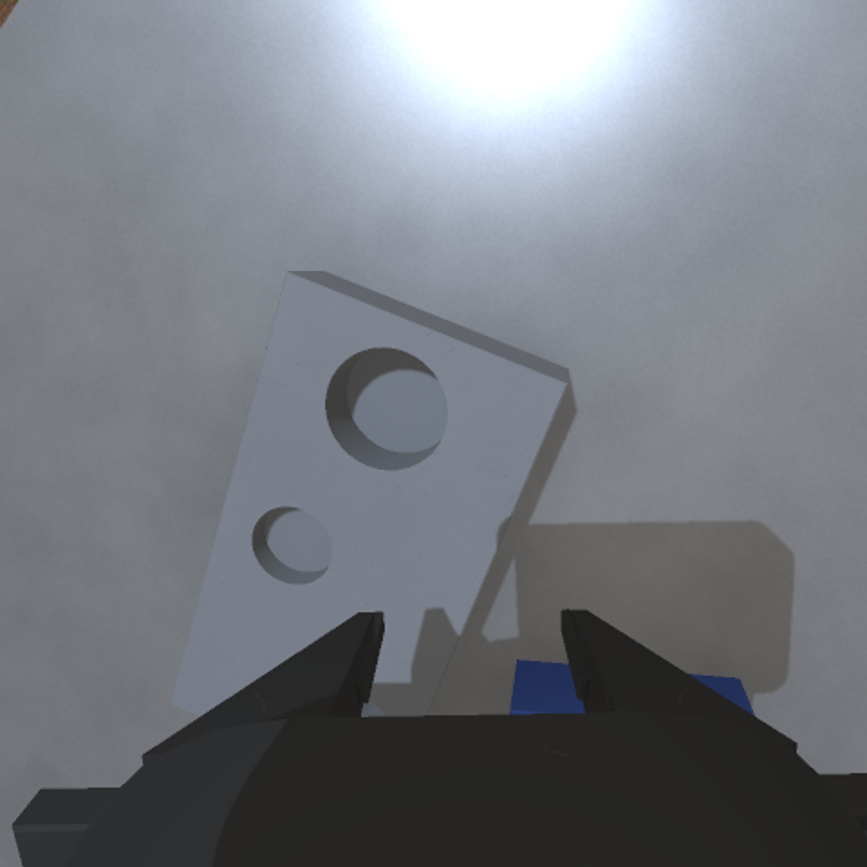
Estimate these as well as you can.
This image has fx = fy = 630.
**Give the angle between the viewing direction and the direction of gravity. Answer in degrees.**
19°

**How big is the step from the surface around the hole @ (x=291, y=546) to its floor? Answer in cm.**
0.7 cm

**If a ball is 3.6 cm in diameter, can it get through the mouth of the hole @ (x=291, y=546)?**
nope

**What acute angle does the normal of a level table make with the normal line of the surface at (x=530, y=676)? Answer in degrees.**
90°

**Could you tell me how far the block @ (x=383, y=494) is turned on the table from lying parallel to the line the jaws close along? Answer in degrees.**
69°

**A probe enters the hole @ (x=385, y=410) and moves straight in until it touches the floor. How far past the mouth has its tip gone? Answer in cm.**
1.6 cm

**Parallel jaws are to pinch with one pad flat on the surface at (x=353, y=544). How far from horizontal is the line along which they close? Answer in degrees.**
90°

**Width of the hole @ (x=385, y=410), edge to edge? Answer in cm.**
3.1 cm

